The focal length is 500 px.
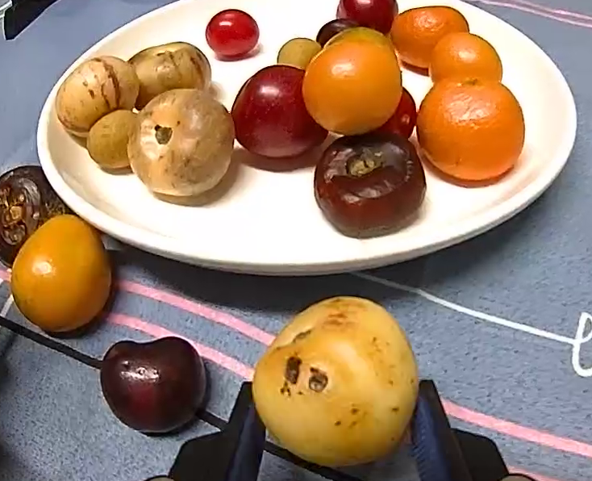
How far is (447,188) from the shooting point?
196mm

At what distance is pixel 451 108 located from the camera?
0.18m

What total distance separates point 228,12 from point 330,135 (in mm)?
116

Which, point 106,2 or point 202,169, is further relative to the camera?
point 106,2

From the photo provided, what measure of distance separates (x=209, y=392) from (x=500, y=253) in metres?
0.12

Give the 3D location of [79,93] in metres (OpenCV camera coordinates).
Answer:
(-0.096, -0.065, 0.197)

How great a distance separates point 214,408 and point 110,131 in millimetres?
125

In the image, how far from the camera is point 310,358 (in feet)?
0.33

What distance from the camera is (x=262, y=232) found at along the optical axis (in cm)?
18.7

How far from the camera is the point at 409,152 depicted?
0.582 ft

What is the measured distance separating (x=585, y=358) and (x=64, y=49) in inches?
14.94

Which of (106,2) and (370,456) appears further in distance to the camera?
(106,2)

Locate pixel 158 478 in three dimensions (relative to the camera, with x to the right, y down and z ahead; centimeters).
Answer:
(-2.5, 4.2, 7.8)

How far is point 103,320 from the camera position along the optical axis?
172 mm

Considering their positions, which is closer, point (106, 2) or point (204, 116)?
point (204, 116)

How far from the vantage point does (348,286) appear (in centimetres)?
17.4

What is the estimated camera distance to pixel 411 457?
130 mm

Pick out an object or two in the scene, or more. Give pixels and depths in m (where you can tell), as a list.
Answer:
- cherry (152, 383): 0.133 m
- yellow fruit (340, 382): 0.097 m
- plate (542, 148)
